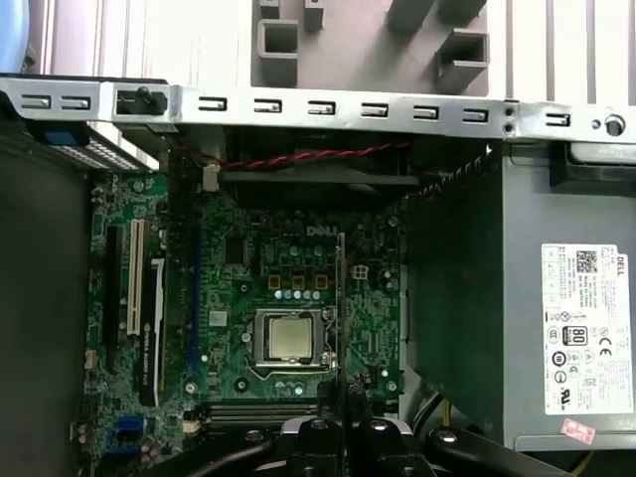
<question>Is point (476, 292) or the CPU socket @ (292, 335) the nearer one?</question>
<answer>point (476, 292)</answer>
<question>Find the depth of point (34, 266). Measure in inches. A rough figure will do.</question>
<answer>9 inches</answer>
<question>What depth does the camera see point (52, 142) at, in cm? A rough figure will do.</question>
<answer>19 centimeters</answer>
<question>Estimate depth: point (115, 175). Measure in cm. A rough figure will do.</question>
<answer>31 centimeters</answer>
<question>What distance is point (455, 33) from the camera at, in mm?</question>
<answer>303 millimeters</answer>
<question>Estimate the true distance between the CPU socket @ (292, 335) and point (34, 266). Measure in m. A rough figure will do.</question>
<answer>0.18 meters</answer>
